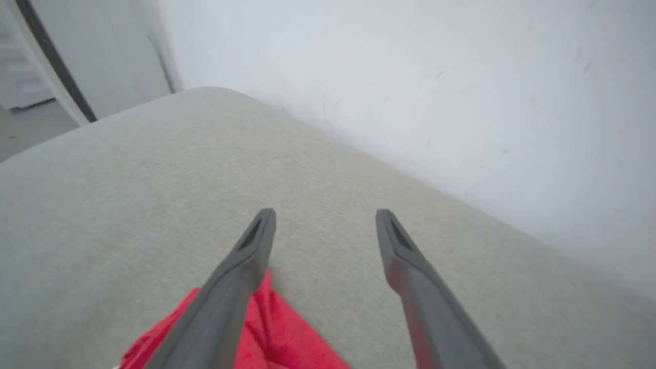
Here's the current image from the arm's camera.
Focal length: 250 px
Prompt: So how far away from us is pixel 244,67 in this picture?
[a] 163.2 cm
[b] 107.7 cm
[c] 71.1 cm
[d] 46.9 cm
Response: c

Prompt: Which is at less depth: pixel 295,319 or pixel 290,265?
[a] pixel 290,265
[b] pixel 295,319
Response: b

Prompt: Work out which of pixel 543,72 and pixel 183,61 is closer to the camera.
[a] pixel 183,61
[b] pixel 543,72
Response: b

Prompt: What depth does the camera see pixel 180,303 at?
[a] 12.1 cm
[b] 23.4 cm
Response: b

